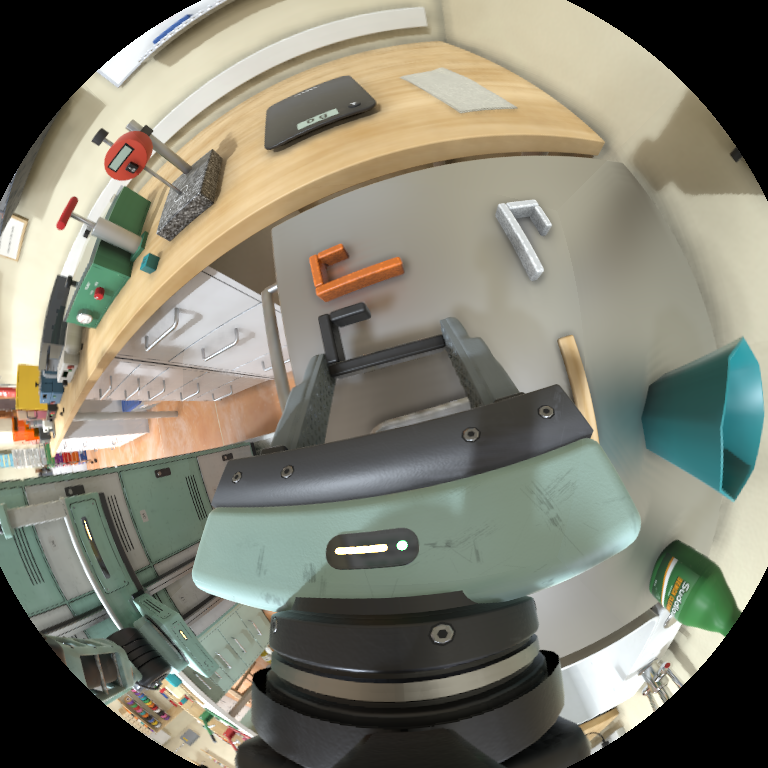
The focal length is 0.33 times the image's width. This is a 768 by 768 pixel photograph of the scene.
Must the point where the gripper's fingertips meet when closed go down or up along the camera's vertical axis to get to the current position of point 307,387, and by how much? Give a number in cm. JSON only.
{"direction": "down", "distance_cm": 2.2}

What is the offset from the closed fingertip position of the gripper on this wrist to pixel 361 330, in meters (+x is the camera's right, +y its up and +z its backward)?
(-0.018, 0.021, -0.043)

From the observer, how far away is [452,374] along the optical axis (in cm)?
18.0

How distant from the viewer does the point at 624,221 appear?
0.481ft

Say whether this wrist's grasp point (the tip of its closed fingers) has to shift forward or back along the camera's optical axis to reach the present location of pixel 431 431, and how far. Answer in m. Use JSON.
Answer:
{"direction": "back", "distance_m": 0.088}

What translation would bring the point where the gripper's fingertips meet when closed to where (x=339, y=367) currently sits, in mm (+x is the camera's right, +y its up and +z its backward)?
(-26, -11, 5)

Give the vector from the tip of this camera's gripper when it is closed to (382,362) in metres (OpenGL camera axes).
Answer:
(-0.001, -0.008, 0.008)

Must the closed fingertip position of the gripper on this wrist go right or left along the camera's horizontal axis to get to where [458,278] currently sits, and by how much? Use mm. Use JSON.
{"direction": "right", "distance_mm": 57}

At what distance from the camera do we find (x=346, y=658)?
2.1 cm

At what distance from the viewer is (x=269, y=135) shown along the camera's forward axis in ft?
0.735

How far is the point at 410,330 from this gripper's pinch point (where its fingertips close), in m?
0.045

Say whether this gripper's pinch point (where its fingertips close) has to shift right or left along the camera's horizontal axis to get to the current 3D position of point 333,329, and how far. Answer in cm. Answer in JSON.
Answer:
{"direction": "left", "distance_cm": 3.1}

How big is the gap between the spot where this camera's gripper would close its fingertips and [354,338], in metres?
0.052

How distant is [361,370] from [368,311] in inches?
1.46

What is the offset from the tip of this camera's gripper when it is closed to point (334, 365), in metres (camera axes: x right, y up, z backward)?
(-0.030, -0.010, 0.004)

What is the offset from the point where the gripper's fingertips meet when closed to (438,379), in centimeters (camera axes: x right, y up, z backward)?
(3.9, -1.7, -3.0)

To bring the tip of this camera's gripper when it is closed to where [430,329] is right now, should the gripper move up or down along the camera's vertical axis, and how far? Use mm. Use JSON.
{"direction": "up", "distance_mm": 20}

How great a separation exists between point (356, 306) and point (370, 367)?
0.037m

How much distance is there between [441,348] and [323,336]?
0.228 feet

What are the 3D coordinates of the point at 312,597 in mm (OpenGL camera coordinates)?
(-14, -41, -36)
